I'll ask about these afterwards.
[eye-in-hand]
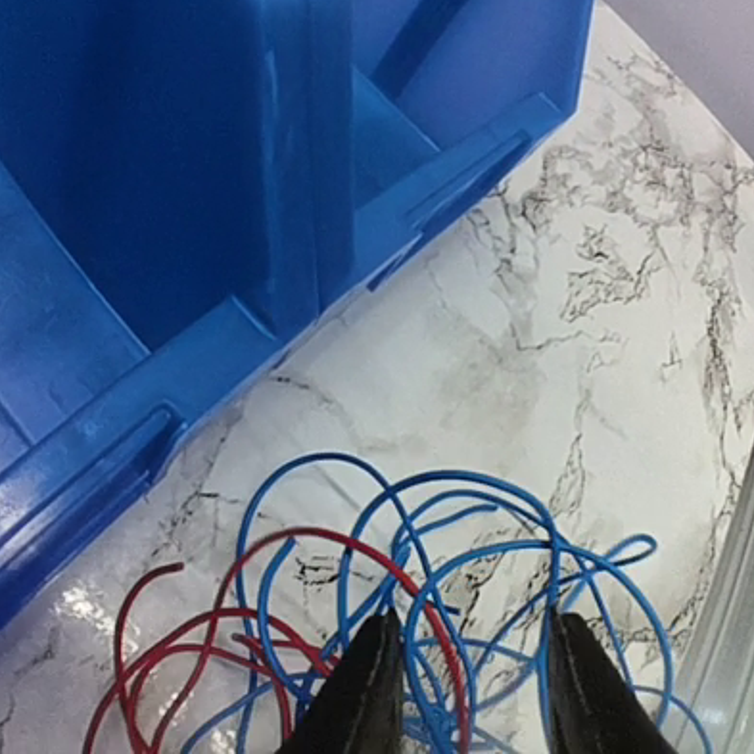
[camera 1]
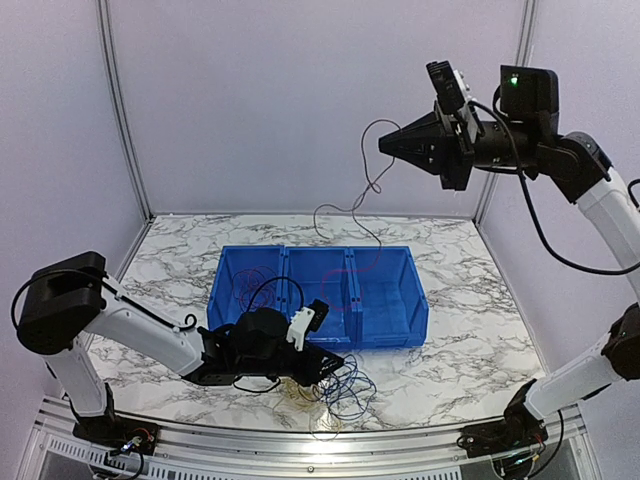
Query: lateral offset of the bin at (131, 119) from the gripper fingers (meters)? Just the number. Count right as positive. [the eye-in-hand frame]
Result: -0.069
